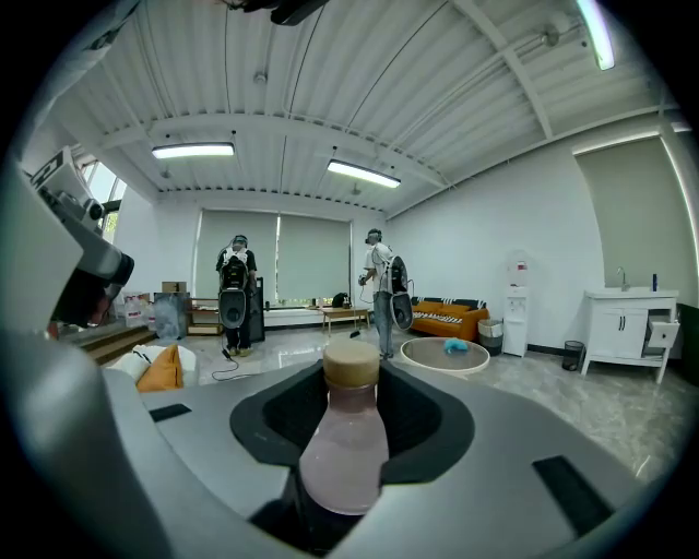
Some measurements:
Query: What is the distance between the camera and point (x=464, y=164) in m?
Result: 2.18
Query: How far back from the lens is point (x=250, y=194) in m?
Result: 3.07
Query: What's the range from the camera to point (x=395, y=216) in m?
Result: 4.29
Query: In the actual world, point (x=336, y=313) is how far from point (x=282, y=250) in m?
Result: 1.89
